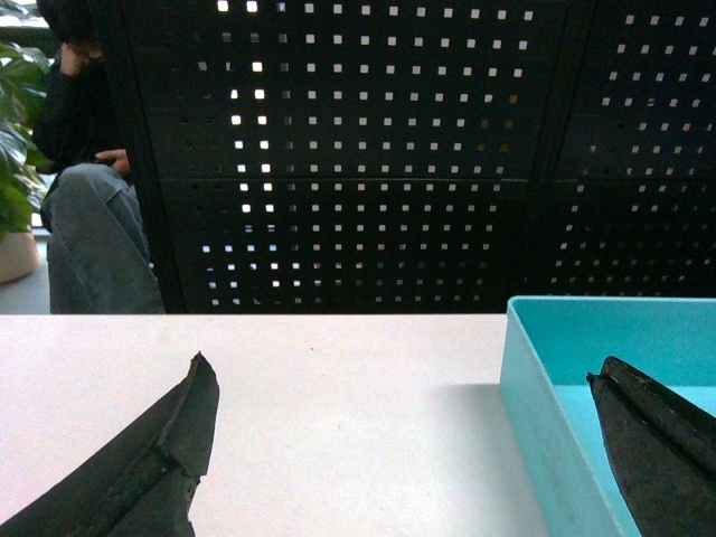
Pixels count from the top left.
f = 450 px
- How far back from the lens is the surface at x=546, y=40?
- 63.5 cm.
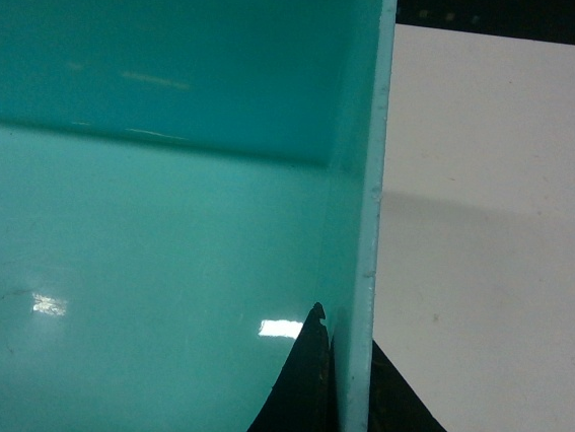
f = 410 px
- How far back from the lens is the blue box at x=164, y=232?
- 18.6 cm.
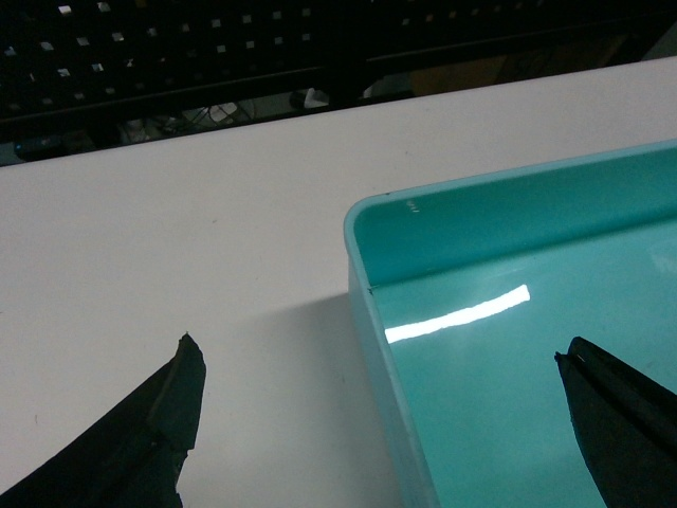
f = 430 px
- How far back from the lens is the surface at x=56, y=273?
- 25.6 cm.
